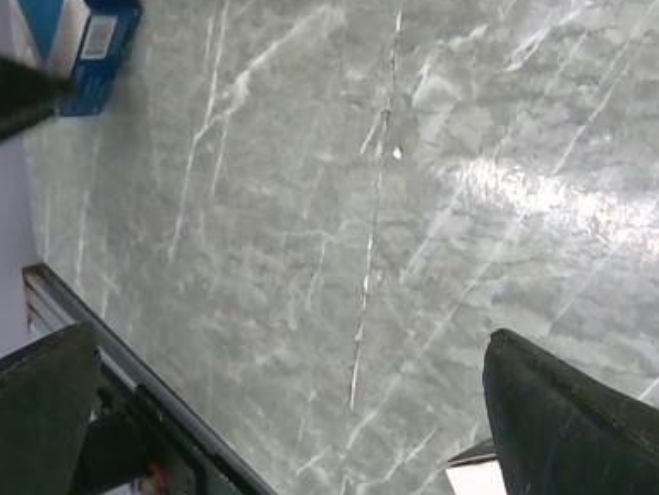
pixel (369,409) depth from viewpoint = 35.7 centimetres
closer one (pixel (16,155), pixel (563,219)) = pixel (563,219)
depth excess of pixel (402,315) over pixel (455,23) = 5.7 centimetres
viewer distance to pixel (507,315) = 27.7 centimetres
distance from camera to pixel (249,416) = 45.7 centimetres
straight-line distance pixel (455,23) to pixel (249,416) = 29.7 centimetres
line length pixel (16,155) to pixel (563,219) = 63.2 centimetres
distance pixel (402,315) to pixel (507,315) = 6.0 centimetres
